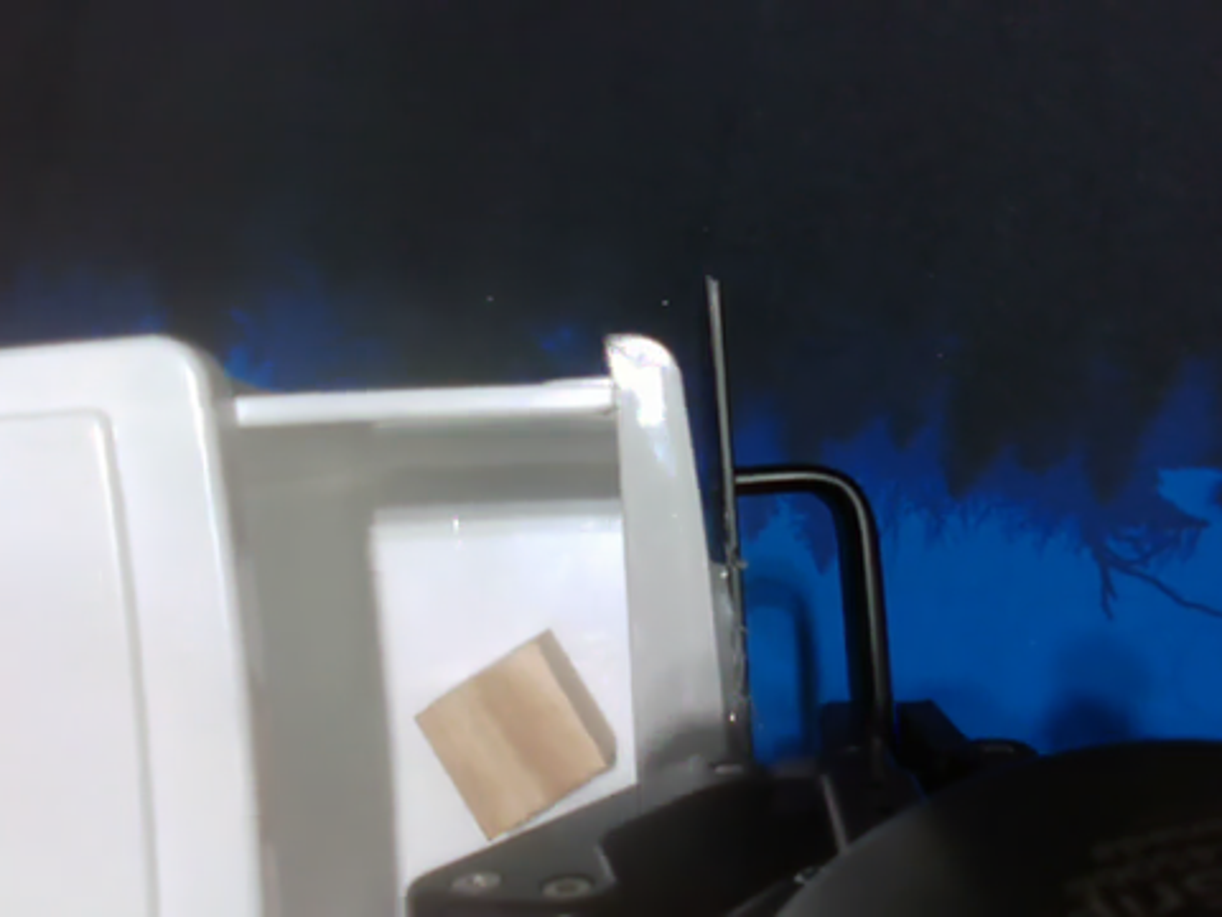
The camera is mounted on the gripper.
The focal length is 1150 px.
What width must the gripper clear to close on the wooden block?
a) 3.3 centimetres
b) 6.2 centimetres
a) 3.3 centimetres
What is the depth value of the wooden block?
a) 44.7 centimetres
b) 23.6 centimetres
b) 23.6 centimetres
